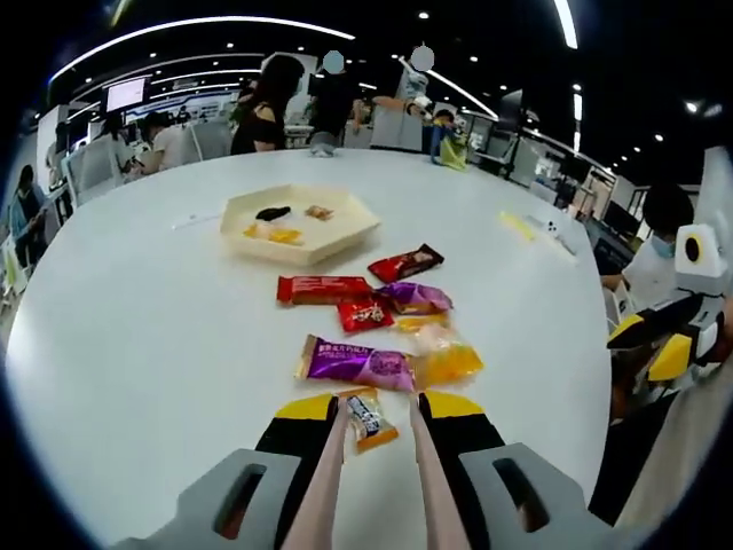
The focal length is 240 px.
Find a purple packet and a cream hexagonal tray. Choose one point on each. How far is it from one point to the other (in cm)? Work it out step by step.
Purple packet: at (326, 360), depth ≈ 15.3 cm
Cream hexagonal tray: at (352, 220), depth ≈ 34.2 cm
Gap in the image plane ≈ 14.0 cm
Depth gap = 34.2 - 15.3 = 18.9 cm
Straight-line distance = sqrt(gap in the image plane^2 + depth gap^2) = sqrt(14.0^2 + 18.9^2) = 23.5 cm
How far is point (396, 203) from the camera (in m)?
0.47
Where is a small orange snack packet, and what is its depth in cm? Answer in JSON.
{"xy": [372, 430], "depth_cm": 12.8}
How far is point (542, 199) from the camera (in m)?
1.30
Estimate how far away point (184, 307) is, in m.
0.17
